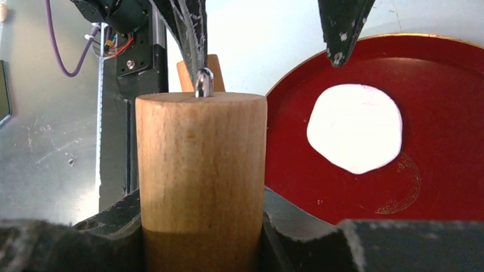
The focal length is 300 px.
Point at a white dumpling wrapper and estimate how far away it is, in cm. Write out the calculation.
Pixel: (355, 118)
Opposite edges: (342, 167), (372, 87)
Size in the image = √((372 - 342)² + (167 - 87)²) = 85 px
True size ≈ 9.5 cm
Distance from the camera = focal length · true size / size in the image = 300 · 9.5 / 85 = 33.5 cm
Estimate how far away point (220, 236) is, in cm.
6.8
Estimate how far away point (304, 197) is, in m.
0.340
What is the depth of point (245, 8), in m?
0.435
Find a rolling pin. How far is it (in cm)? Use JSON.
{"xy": [201, 134], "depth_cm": 6.4}
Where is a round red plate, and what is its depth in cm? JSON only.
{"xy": [436, 72], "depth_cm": 30.7}
